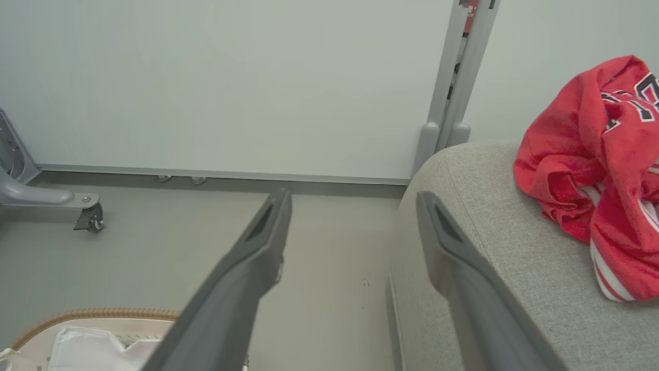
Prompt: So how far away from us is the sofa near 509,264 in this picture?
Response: It's roughly 25.6 centimeters from the lens.

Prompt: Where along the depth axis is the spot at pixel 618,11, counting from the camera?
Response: Maybe 53.8 centimeters.

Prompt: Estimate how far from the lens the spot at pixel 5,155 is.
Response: That's 74.3 centimeters.

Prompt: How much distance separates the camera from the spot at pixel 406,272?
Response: 40.1 centimeters from the camera.

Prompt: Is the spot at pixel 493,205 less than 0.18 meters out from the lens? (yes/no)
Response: no

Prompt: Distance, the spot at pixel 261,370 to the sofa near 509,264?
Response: 43.4 centimeters

